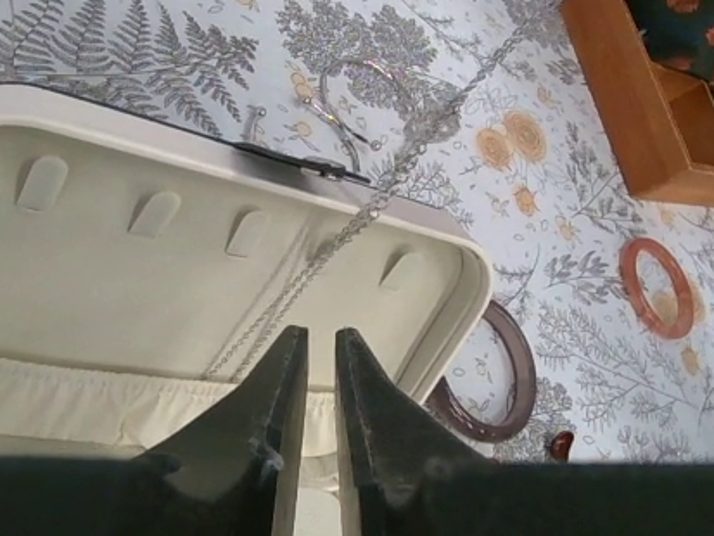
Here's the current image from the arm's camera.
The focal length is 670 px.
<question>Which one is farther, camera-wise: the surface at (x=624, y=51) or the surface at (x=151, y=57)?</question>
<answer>The surface at (x=624, y=51)</answer>
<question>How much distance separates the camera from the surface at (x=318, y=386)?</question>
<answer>9 inches</answer>
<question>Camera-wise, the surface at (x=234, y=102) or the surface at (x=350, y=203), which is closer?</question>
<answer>The surface at (x=350, y=203)</answer>
